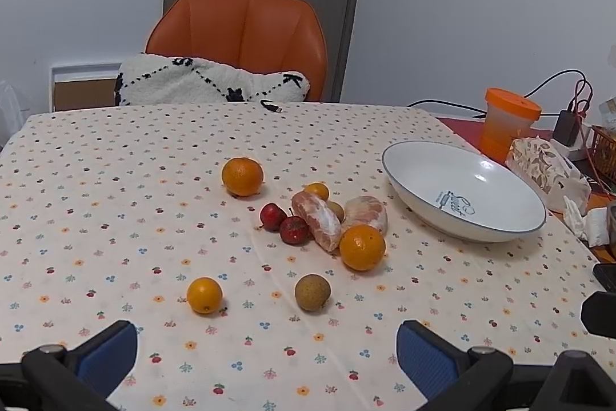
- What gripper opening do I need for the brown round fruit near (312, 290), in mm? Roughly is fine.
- 26 millimeters
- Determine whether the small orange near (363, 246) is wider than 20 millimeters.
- yes
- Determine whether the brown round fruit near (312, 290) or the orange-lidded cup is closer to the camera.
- the brown round fruit
